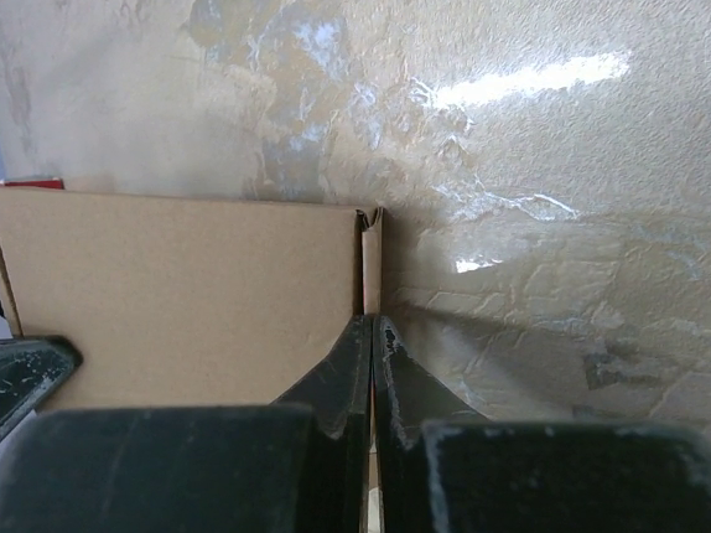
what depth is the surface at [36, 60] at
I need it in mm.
About 398 millimetres

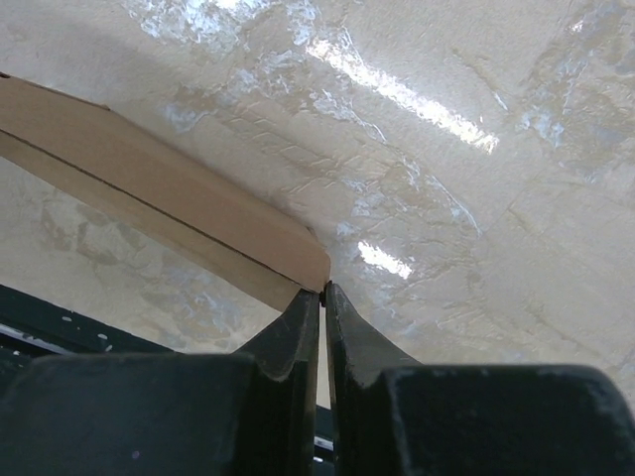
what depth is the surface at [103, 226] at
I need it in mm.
About 228 millimetres

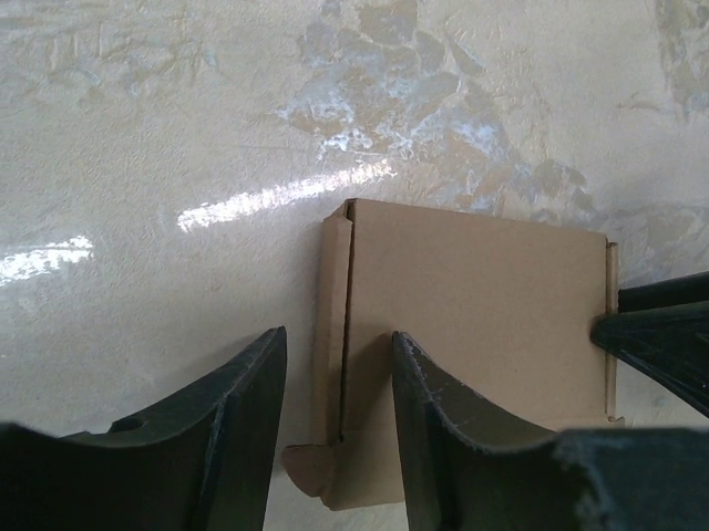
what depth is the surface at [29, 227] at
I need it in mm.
About 136 millimetres

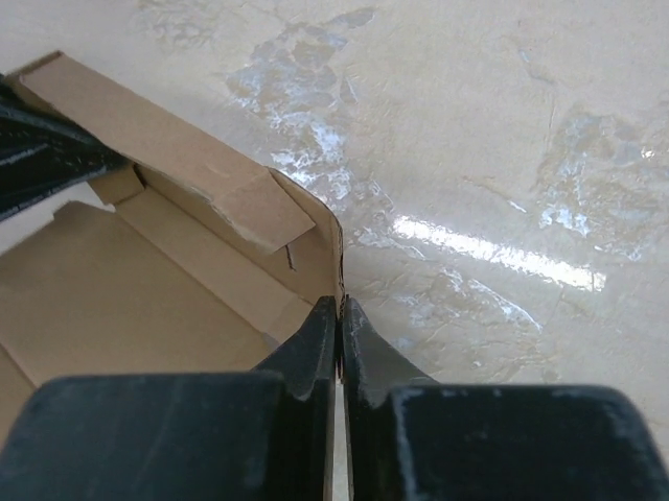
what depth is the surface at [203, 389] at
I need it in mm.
About 33 millimetres

